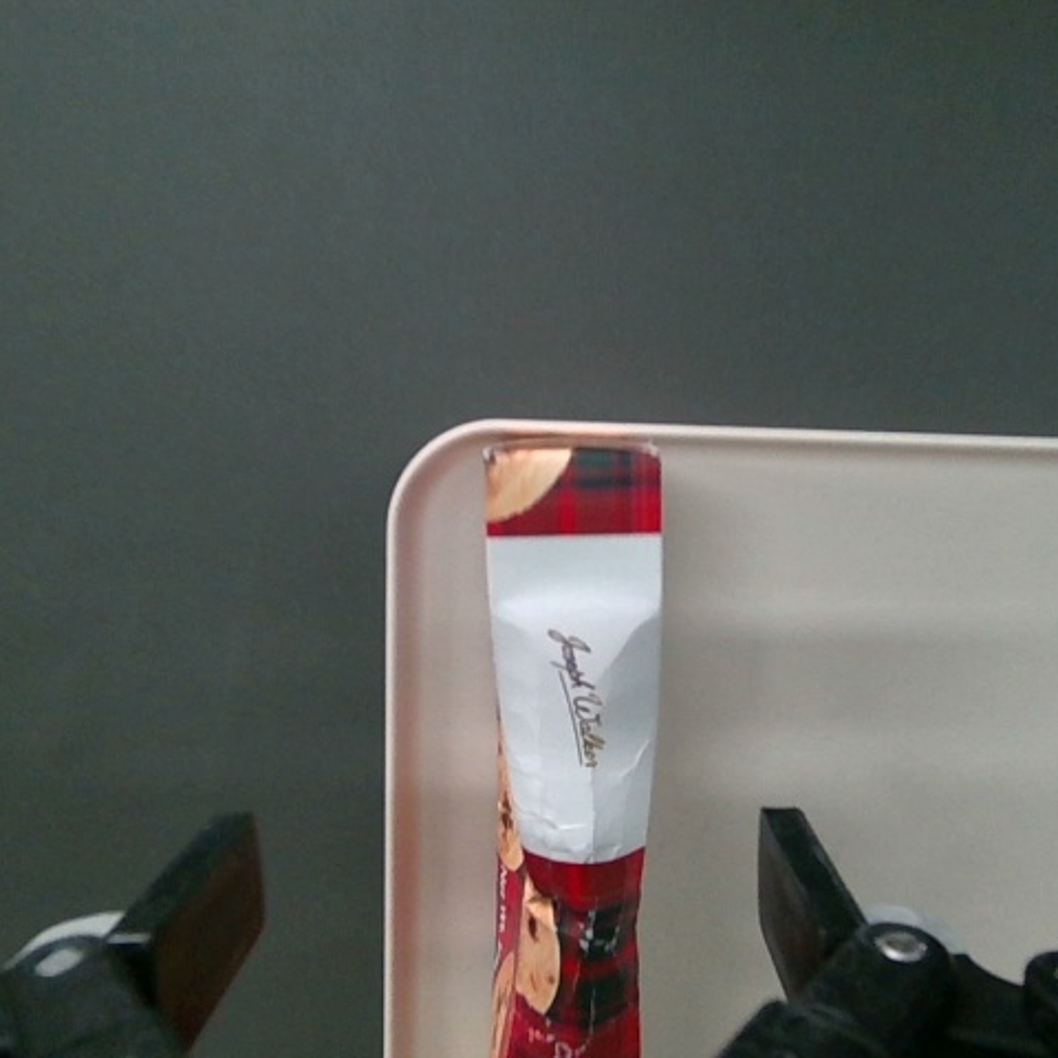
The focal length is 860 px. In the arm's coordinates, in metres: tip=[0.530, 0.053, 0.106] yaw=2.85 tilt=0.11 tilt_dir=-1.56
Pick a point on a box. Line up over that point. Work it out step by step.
Box: at (578, 660)
Spot straight below the gripper: (517, 759)
Offset right in the image ≈ 0.015 m
Offset up in the image ≈ 0.024 m
Image right, in the arm's axes = (cos(yaw), sin(yaw)) = (cos(2.85), sin(2.85)) = (-0.958, 0.287)
Image up, in the arm's axes = (-sin(yaw), cos(yaw)) = (-0.287, -0.958)
Move = offset right × image right + offset up × image up = 0.015 × (-0.958, 0.287) + 0.024 × (-0.287, -0.958) = (-0.021, -0.019) m
New position = tip + move = (0.530, 0.053) + (-0.021, -0.019) = (0.509, 0.034) m
Distance to move = √((-0.021)² + (-0.019)²) = 0.028 m
Lined up before moving (within 0.02 m)? 0.028 ≥ 0.02, so no
